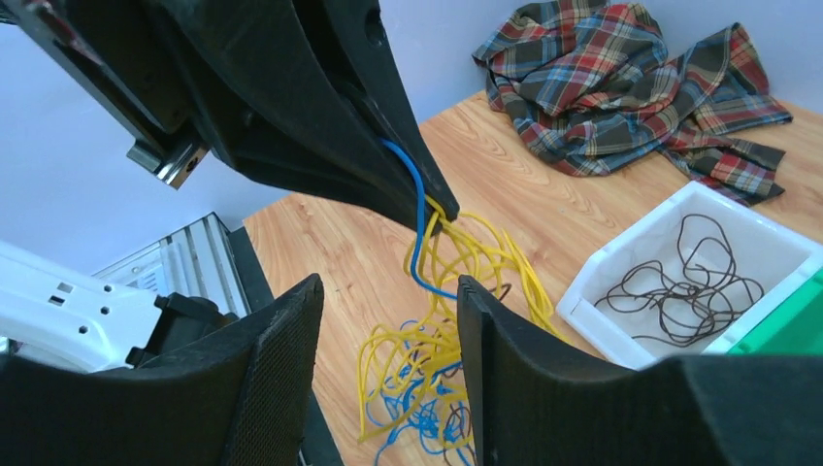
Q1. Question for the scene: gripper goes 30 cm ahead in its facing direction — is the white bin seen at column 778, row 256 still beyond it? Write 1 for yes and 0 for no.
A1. 0

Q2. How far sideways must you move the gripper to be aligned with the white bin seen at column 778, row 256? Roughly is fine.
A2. 33 cm right

